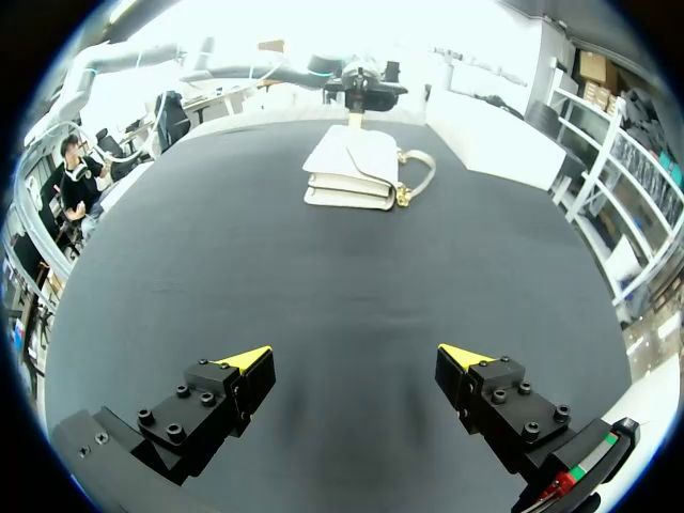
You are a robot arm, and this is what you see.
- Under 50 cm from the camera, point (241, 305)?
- Yes.
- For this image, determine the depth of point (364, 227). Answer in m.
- 0.303 m.
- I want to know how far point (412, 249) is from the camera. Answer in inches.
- 11.1 in.
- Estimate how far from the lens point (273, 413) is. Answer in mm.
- 159 mm.
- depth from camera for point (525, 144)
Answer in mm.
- 368 mm.
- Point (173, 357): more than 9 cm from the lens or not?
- Yes.
